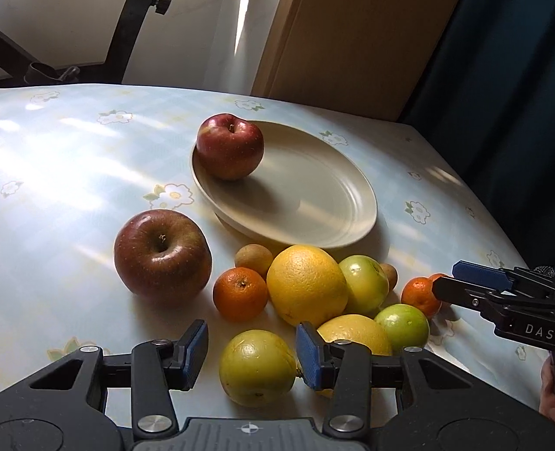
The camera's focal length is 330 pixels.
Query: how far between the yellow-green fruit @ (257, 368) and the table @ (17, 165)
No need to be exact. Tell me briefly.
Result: Just about 31 cm.
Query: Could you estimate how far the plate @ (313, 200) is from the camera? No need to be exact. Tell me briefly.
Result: About 35 cm.
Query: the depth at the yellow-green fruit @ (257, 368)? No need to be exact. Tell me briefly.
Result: 16 cm from the camera.
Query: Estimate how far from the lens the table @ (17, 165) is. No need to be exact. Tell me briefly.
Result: Looks like 26 cm.
